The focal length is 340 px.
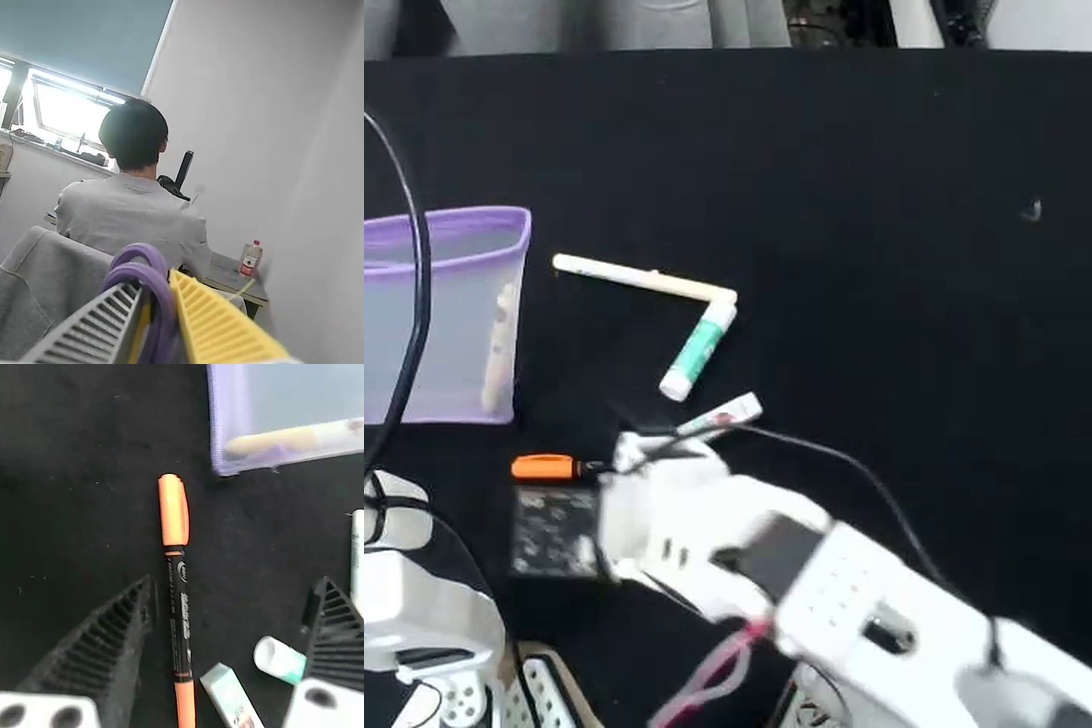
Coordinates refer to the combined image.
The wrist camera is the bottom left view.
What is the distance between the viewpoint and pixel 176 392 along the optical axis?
221mm

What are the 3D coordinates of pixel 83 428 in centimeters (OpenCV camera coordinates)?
(-5.4, -6.5, 19.1)

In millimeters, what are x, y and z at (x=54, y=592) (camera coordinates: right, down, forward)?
(-63, 23, 172)

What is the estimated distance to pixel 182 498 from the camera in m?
0.192

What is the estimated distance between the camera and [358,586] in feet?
0.842

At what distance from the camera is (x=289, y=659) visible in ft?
0.695

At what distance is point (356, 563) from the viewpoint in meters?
0.260

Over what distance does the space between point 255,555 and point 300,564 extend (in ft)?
0.127

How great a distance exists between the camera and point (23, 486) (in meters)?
0.172

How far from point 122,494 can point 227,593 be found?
0.088m

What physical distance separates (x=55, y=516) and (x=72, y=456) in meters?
0.034

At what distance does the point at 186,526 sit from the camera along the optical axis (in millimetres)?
193

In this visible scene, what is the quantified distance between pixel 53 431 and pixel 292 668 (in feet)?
0.635

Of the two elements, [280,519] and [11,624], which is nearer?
[11,624]

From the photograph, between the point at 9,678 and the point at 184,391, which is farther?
the point at 184,391

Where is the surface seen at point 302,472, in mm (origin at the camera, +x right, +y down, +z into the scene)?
(90, -55, 256)

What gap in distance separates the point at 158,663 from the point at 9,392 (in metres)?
0.162

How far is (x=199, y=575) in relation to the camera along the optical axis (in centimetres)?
20.7

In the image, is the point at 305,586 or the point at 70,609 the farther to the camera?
the point at 305,586

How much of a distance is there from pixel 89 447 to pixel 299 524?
0.152 meters

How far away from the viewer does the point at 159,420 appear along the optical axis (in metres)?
0.213
